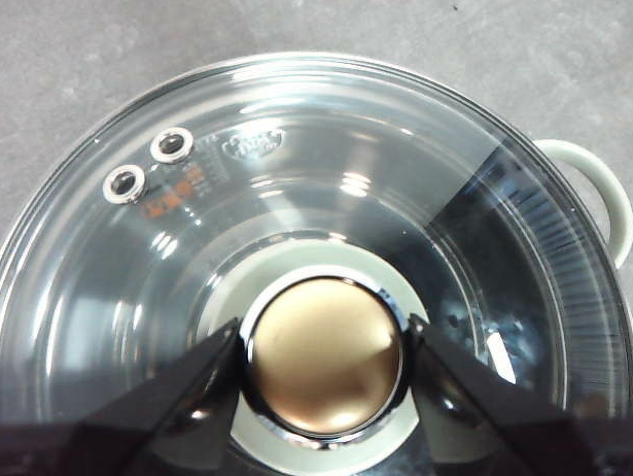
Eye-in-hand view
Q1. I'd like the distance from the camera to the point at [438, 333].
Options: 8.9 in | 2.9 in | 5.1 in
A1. 5.1 in

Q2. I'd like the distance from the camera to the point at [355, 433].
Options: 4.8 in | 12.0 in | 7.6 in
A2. 4.8 in

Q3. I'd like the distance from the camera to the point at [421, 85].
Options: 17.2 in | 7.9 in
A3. 7.9 in

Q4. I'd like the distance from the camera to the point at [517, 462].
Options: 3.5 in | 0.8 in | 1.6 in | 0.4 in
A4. 3.5 in

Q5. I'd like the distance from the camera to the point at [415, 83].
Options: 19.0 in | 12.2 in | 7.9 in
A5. 7.9 in

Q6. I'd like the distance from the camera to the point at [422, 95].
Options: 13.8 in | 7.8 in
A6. 7.8 in

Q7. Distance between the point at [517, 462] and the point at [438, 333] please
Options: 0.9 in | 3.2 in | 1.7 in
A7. 1.7 in

